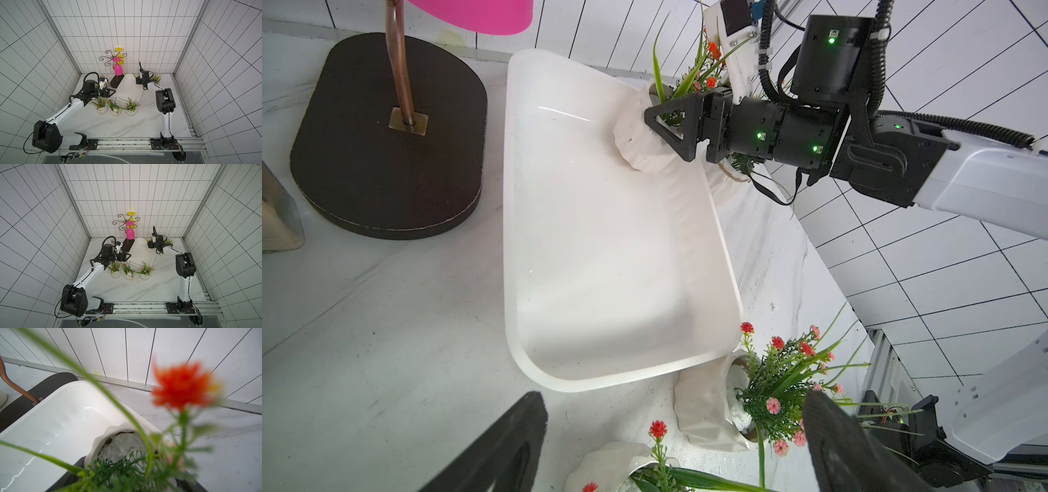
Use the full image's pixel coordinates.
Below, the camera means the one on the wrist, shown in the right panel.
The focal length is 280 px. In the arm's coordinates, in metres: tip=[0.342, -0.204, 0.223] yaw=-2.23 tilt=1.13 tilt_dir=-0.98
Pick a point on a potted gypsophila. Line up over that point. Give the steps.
Potted gypsophila: at (638, 142)
Spot straight below the gripper: (539, 421)
Offset right in the image: about 0.043 m
Offset up in the image: about 0.295 m
Image right, in the arm's axes = (cos(yaw), sin(yaw)) = (cos(-2.23), sin(-2.23)) = (-0.612, -0.790)
Image up, in the arm's axes = (-sin(yaw), cos(yaw)) = (0.790, -0.612)
Move = offset right * image right + offset up * image up = 0.043 * (-0.612, -0.790) + 0.295 * (0.790, -0.612) = (0.207, -0.215) m
Target = tip + move = (0.342, -0.204) + (0.207, -0.215) = (0.549, -0.419) m
Length of the move = sqrt(0.207^2 + (-0.215)^2) = 0.298 m
Lined up already (within 0.02 m)? 0.298 >= 0.02, so no
